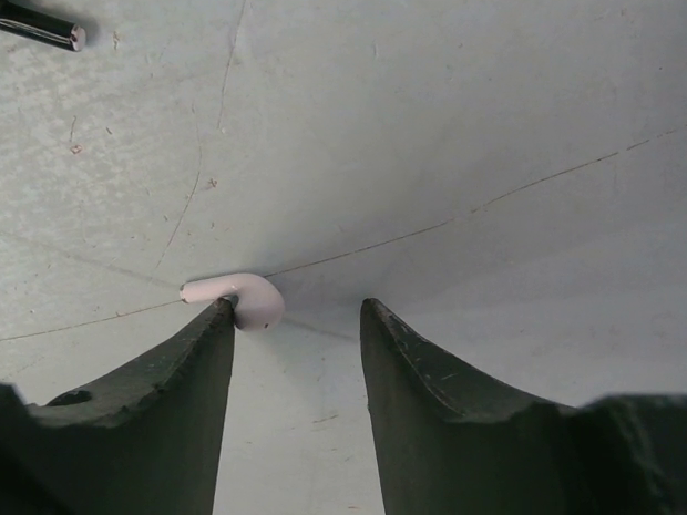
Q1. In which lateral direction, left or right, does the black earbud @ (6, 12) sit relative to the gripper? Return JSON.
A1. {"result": "left"}

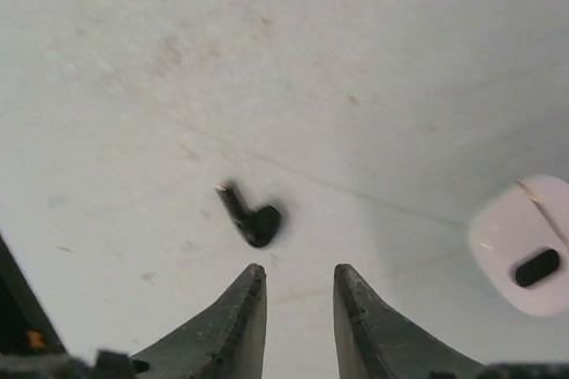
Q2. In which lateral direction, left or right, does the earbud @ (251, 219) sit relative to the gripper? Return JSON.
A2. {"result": "left"}

